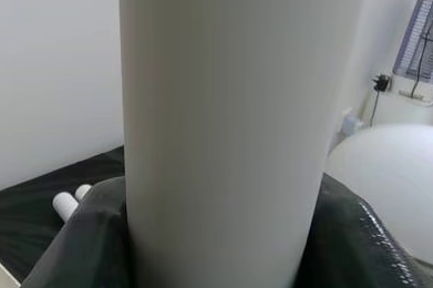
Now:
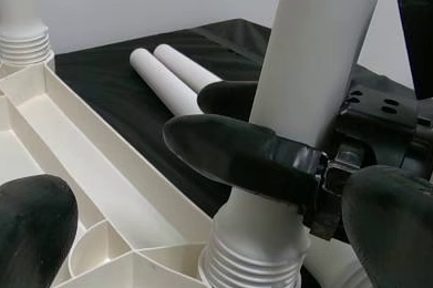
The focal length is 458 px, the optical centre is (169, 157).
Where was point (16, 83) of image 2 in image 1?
out of view
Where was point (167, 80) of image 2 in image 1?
hidden
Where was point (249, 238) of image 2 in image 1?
out of view
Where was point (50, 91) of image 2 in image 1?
out of view
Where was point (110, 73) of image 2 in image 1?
[33, 223]
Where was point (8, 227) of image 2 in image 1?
on the gripper
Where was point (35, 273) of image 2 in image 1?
on the gripper
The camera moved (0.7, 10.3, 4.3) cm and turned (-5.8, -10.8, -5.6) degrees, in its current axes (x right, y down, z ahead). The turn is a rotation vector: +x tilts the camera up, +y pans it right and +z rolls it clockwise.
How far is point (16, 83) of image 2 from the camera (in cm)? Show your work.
In image 1: out of view, so can't triangulate
Depth by eye: about 43.7 cm
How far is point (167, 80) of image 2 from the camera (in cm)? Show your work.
In image 1: hidden, so can't triangulate
Depth by eye: about 45.2 cm
